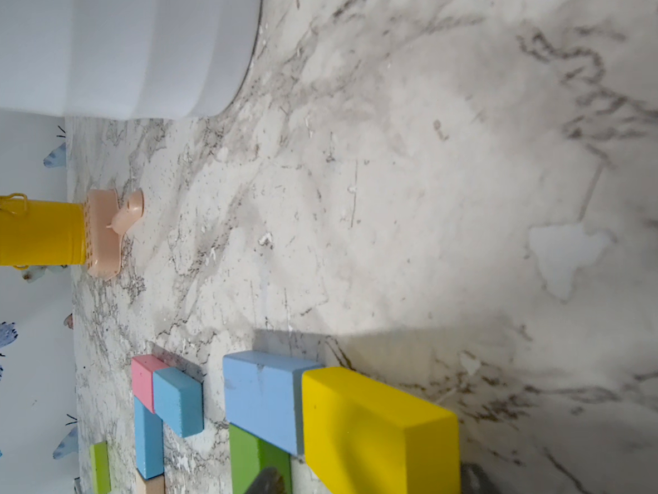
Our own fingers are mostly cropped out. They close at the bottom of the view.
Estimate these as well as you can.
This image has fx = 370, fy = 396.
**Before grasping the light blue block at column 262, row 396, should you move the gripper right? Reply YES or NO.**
NO.

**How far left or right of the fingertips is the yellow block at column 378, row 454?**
Right: 0.004 m.

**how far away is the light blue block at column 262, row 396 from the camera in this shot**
Roughly 0.148 m.

